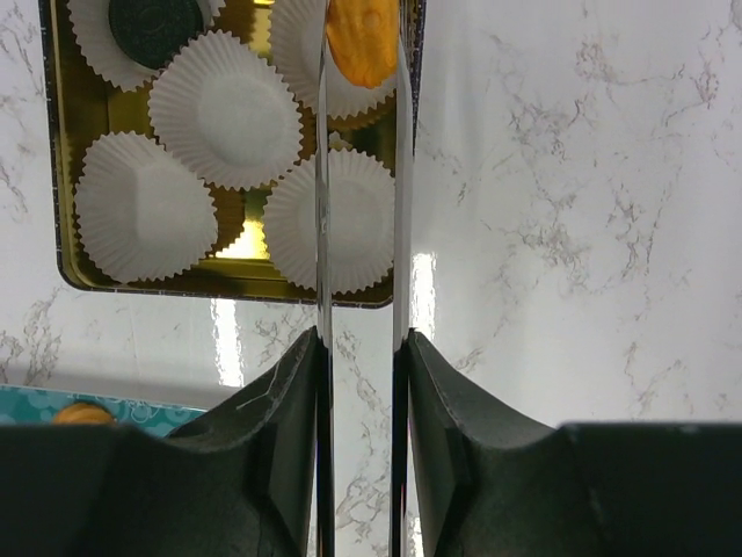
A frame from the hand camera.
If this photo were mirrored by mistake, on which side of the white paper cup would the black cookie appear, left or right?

right

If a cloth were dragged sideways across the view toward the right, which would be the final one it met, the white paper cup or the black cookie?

the white paper cup

